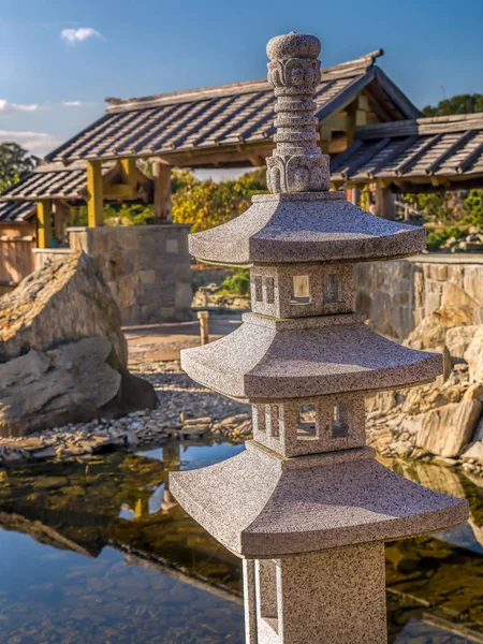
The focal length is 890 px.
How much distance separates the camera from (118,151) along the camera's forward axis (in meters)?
16.5

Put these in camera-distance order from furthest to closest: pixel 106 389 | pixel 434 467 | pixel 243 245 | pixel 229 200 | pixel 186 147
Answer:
1. pixel 229 200
2. pixel 186 147
3. pixel 106 389
4. pixel 434 467
5. pixel 243 245

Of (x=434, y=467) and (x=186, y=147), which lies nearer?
(x=434, y=467)

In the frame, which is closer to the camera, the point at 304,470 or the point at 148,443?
the point at 304,470

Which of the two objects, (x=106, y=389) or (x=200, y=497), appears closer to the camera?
(x=200, y=497)

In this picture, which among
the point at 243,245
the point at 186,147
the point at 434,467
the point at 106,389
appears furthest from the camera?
the point at 186,147

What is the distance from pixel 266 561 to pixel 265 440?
73 centimetres

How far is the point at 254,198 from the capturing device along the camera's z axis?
526 centimetres

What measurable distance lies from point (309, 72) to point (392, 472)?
232cm

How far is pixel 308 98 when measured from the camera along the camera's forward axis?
511 centimetres

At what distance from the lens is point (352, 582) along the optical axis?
5.05 metres

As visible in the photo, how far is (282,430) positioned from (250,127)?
10.3 meters

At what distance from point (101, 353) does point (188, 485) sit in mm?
7499

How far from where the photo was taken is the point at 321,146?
570 inches

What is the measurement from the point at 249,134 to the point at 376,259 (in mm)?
9828

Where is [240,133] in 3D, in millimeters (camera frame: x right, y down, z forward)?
(-9, -3056, 14484)

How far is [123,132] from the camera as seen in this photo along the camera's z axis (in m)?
17.6

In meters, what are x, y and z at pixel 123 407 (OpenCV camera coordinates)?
(-1.69, 1.23, 12.86)

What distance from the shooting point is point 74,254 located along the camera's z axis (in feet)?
44.2

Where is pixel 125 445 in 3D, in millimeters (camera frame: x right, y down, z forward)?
(-1553, 1653, 11906)

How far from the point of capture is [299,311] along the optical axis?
505 centimetres

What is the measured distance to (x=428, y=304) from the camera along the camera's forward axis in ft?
41.6

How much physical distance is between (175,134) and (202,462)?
7.16 m
